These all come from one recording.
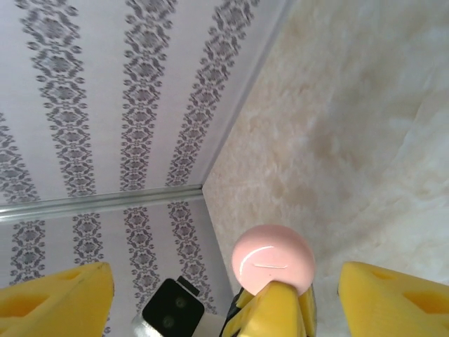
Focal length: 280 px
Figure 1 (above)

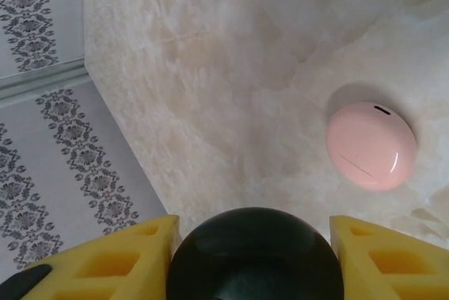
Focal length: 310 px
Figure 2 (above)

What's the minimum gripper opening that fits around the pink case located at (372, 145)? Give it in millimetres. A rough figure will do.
Roughly 48mm.
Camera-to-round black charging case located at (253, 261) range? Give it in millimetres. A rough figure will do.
Roughly 72mm.
